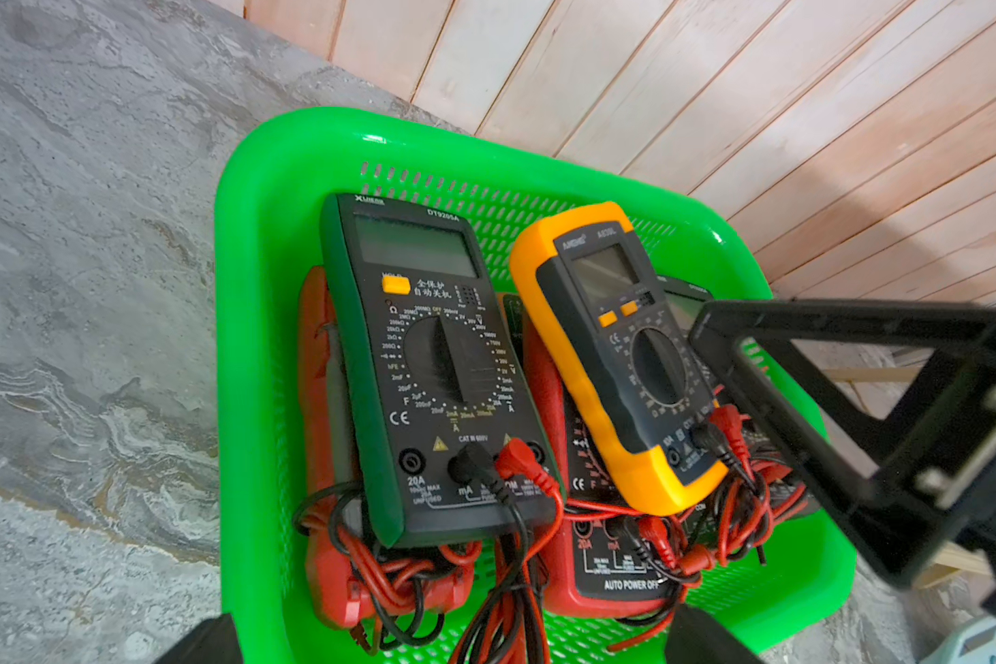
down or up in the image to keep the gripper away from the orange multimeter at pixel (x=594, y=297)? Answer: Down.
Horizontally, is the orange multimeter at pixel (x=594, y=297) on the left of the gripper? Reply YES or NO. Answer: NO.
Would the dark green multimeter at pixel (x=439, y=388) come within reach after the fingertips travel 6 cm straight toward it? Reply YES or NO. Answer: NO.
